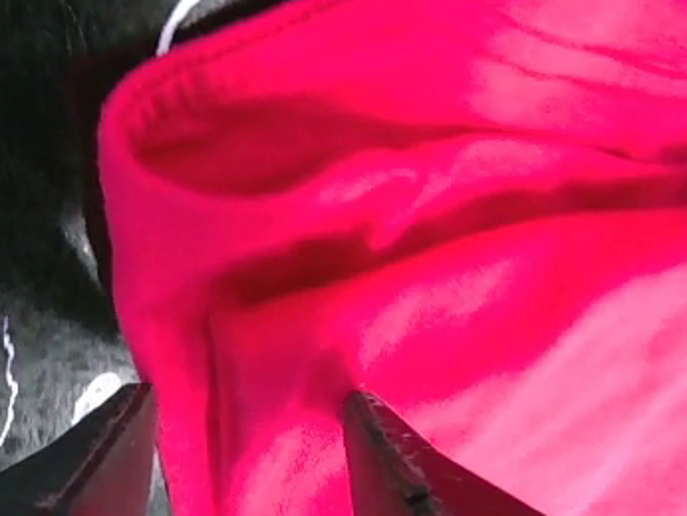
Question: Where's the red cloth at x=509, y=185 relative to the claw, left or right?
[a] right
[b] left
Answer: [a]

